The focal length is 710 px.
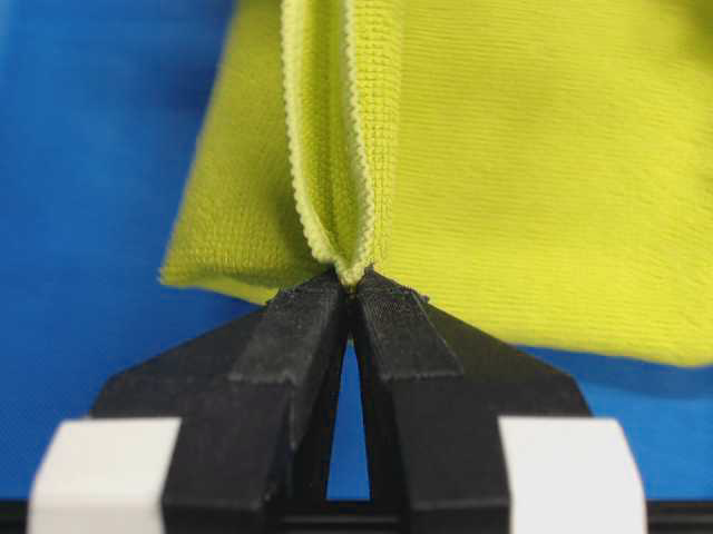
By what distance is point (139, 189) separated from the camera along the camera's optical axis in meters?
0.207

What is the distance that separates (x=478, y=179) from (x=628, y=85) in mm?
44

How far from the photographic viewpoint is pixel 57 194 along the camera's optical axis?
0.692 feet

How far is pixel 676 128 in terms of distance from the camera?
0.173m

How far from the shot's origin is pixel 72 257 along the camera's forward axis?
20.8 centimetres

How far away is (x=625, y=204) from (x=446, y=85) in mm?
55

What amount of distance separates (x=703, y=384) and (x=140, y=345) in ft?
0.496

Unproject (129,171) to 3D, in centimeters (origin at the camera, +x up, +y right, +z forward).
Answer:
(2.6, -6.3, 20.9)

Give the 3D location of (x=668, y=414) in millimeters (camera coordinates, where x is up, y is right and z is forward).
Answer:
(-40, 85, 183)

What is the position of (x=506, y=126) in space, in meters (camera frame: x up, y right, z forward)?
(0.034, 0.042, 0.181)

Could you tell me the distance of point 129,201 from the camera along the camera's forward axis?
0.681 feet

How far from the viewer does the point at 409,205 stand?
178mm

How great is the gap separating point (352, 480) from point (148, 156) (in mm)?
109

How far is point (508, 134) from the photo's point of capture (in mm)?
181

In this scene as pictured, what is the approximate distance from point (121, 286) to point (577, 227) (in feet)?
0.414

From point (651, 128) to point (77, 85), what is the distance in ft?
0.534

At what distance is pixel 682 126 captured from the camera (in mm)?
173

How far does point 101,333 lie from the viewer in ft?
0.656
